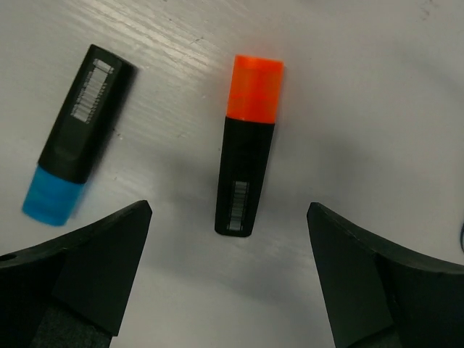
how far is the blocky orange-capped highlighter at (246, 145) away from the gripper tips
I need it in centimetres. Roughly is fine. approx 4 centimetres
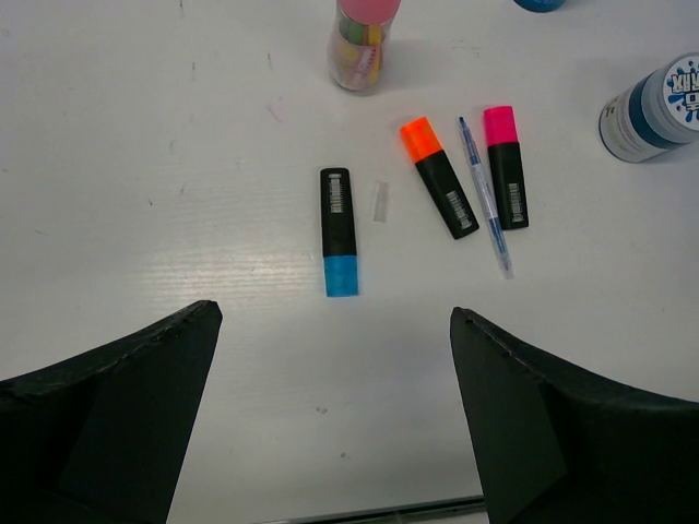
how far is the blue-capped highlighter at (339, 231) away from the gripper tips
I need it in centimetres. Roughly is fine. approx 20 centimetres
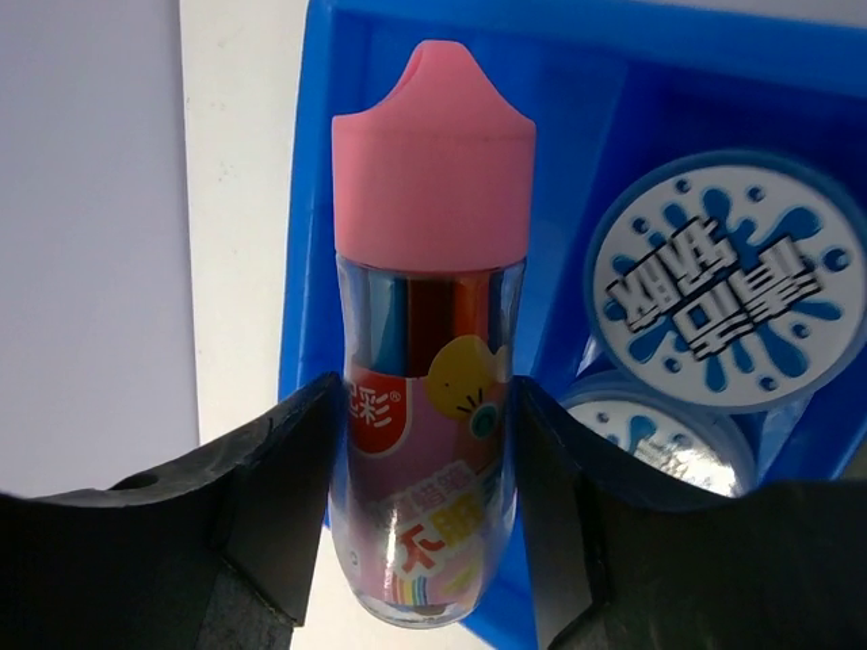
how far is the pink-topped tube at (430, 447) away from the gripper tips
I need it in centimetres. Roughly is fine. approx 3 centimetres
